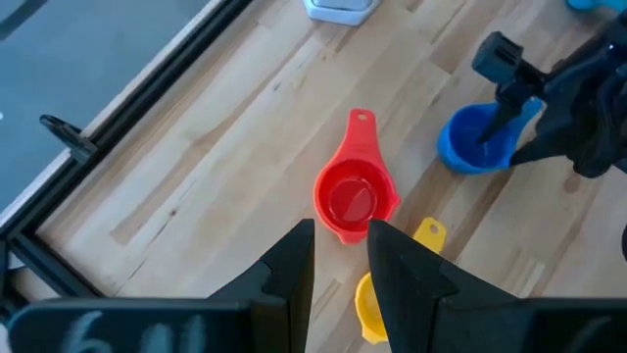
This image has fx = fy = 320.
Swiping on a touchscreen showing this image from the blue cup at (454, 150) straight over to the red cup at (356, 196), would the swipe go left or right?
left
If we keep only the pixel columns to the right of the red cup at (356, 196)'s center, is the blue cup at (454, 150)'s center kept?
yes
